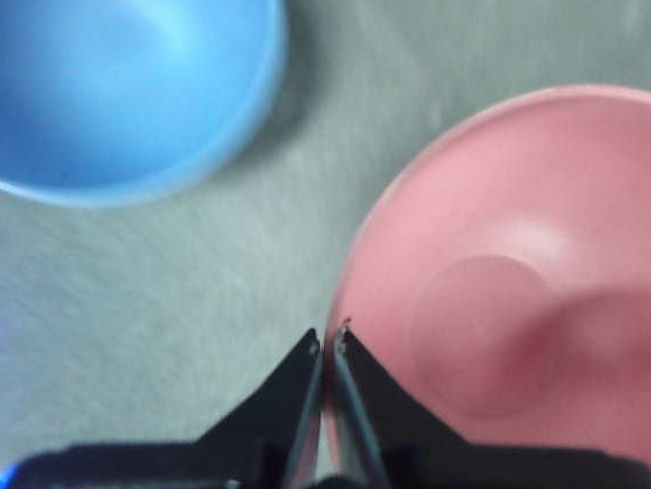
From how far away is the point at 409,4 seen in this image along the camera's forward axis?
0.988 ft

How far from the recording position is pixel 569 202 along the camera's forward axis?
6.43 inches

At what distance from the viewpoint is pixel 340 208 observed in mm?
291

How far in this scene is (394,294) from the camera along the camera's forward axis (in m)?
0.16

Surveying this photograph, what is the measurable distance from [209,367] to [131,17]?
7.13 inches

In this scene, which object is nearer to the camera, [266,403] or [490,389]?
[266,403]

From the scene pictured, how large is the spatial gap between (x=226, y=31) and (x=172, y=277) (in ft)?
0.41

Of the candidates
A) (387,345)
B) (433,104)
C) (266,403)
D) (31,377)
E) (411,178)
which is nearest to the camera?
(266,403)

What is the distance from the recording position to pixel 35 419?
25.4cm

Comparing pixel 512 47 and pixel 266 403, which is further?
pixel 512 47

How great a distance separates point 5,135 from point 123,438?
15.3 centimetres

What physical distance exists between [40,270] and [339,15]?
0.677 feet

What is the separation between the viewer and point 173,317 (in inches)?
10.60

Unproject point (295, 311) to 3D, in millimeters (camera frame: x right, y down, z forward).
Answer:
(-16, 37, 284)

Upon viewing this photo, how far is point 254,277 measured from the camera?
279 mm

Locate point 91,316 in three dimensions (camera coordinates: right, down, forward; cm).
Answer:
(-11.6, 3.6, 26.0)

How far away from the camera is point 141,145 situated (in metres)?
0.24

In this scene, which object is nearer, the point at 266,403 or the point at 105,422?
the point at 266,403

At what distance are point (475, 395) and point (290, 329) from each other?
0.421 feet

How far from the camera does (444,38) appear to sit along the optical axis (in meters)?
0.30

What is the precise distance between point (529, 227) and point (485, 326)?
3.6 centimetres

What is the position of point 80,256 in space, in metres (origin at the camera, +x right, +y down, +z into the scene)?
(-0.122, 0.006, 0.260)

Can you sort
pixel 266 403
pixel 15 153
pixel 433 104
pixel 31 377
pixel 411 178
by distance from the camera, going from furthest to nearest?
pixel 433 104 > pixel 31 377 > pixel 15 153 > pixel 411 178 > pixel 266 403
